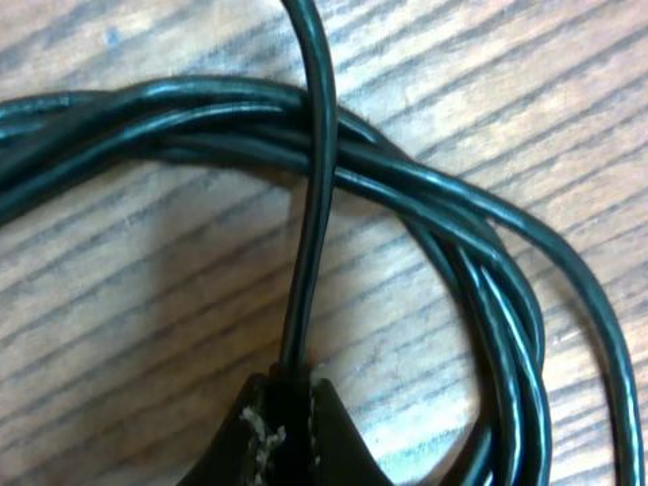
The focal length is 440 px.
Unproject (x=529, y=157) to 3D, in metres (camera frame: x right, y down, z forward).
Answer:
(0.047, -0.020, 0.103)

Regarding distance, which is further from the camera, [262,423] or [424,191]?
[424,191]

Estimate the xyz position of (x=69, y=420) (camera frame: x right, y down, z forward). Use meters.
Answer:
(-0.056, 0.039, 0.092)

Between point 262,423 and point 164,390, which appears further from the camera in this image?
point 164,390

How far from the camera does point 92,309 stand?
9.2cm

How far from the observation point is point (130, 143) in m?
0.086

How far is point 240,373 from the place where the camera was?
0.097 metres

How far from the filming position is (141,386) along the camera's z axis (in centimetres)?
9.4

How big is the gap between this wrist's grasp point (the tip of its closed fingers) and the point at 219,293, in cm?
2.8

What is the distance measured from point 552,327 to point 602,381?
19 millimetres

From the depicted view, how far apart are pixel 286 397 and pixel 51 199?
0.213 feet

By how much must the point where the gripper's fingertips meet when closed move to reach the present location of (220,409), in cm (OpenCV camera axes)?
(-1.7, 0.3, 0.2)

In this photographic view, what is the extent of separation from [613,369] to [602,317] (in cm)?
1.3

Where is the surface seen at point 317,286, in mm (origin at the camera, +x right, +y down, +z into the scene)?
(-2, 10, 98)

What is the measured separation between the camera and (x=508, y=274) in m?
0.097

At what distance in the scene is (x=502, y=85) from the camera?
4.00 inches

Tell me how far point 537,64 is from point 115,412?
0.404 ft

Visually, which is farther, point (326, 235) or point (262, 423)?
point (326, 235)

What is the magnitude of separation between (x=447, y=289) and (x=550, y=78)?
5.4cm

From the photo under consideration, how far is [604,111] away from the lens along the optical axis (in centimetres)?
10.5

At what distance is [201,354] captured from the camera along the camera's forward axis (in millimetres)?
96

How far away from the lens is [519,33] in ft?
0.333

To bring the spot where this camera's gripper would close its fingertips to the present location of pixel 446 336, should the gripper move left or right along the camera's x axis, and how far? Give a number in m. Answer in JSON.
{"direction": "right", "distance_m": 0.035}

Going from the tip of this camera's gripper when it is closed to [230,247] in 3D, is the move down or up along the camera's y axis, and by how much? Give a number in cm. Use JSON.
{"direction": "up", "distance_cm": 3.3}
